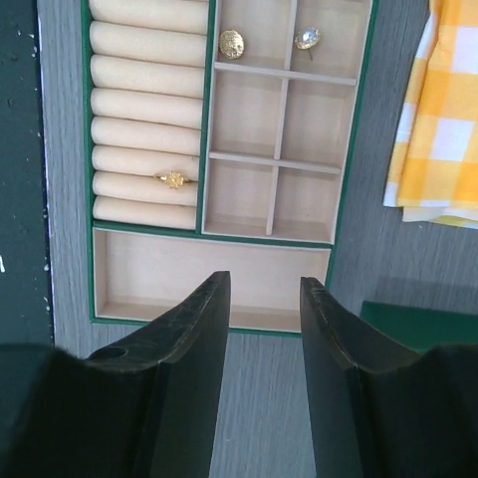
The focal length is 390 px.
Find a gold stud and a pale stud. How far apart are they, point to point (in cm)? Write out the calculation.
Gold stud: pixel (232, 43), depth ≈ 21.3 cm
Pale stud: pixel (307, 38), depth ≈ 21.8 cm
Difference across the image ≈ 4.2 cm
Depth difference = 21.8 - 21.3 = 0.5 cm
Distance = √(difference across the image² + depth difference²) = √(4.2² + 0.5²) = 4.2 cm
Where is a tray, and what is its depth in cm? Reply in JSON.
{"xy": [206, 119], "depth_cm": 22.0}
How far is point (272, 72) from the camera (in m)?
0.22
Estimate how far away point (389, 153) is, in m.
0.25
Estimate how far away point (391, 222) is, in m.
0.27
